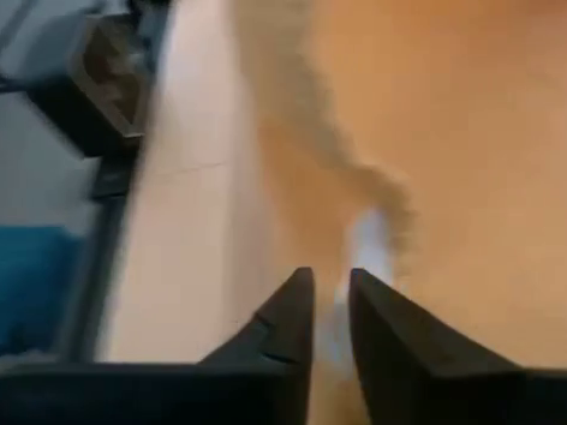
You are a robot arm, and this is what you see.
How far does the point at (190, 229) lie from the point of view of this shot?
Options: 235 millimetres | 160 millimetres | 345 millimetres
160 millimetres
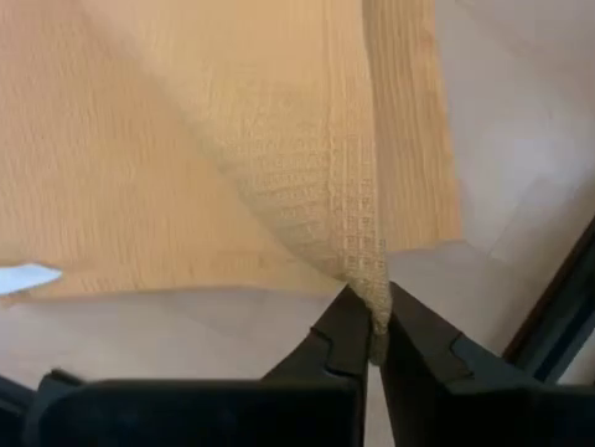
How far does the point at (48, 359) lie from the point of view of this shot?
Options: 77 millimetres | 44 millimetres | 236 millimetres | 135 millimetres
236 millimetres
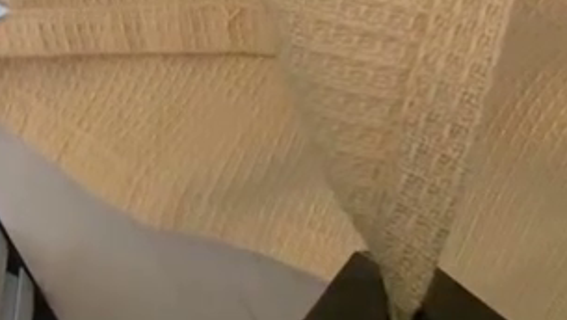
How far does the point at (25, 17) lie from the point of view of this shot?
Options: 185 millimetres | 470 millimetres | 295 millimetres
185 millimetres
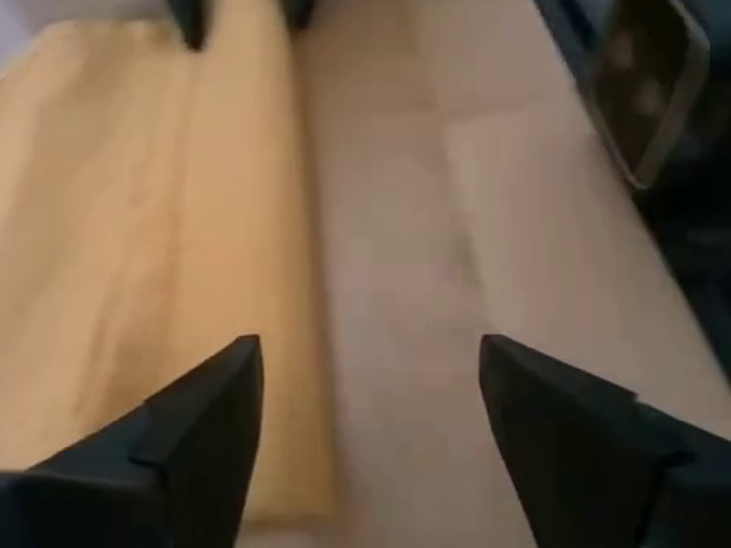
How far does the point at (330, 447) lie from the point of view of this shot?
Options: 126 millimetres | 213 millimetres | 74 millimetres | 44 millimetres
126 millimetres
